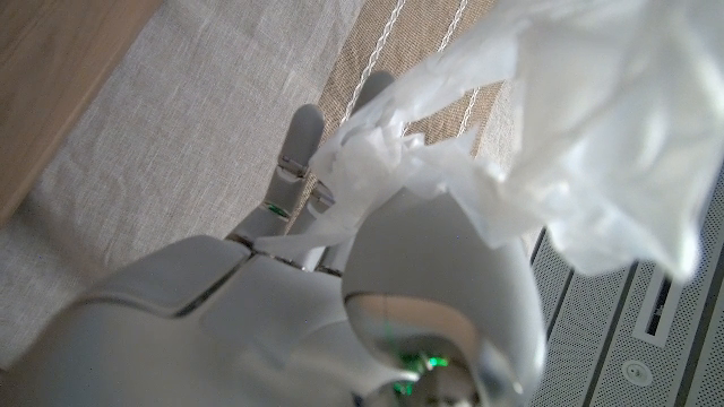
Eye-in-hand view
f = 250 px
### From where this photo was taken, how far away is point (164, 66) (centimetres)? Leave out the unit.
35.4

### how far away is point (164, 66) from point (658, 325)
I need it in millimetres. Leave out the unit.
1498

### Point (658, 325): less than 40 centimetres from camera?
No.

